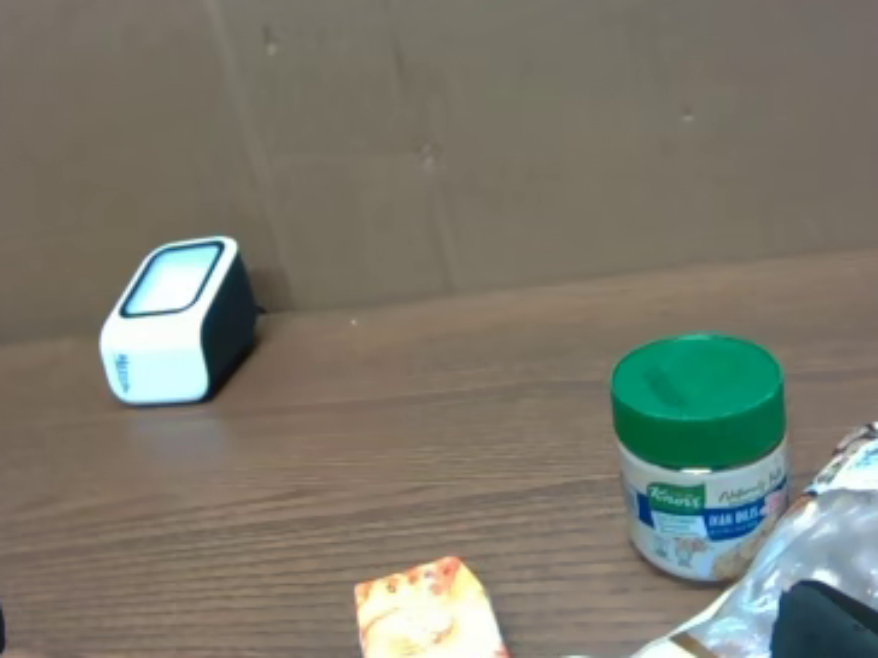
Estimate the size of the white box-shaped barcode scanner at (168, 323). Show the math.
Actual span ≈ 12.2 cm
Edges: (103, 335), (257, 309)
Apparent span = √((257 − 103)² + (335 − 309)²) = 156 px
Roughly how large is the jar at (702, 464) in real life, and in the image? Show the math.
Actual span ≈ 9.9 cm
Edges: (693, 336), (711, 579)
Apparent span = √((711 − 693)² + (579 − 336)²) = 244 px
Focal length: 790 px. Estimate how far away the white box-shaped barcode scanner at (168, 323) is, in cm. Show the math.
Depth = focal length × actual span / apparent span = 790 × 12.2 / 156 = 61.8 cm
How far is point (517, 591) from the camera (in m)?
0.344
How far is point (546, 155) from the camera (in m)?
0.586
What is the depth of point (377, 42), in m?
0.576
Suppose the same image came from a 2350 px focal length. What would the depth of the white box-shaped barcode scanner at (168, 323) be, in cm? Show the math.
Depth = focal length × actual span / apparent span = 2350 × 12.2 / 156 = 183.8 cm
